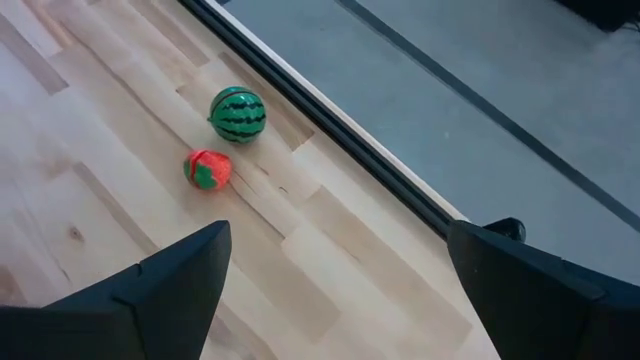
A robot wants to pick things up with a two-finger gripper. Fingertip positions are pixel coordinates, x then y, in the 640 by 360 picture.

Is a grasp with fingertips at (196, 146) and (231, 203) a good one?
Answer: Yes

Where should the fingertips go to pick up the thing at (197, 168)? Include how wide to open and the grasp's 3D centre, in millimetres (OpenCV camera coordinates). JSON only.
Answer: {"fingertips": [[180, 187], [240, 163]], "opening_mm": 69, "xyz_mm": [-120, -4, 361]}

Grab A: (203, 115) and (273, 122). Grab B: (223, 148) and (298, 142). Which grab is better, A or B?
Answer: A

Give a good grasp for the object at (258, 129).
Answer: [[200, 125], [274, 115]]

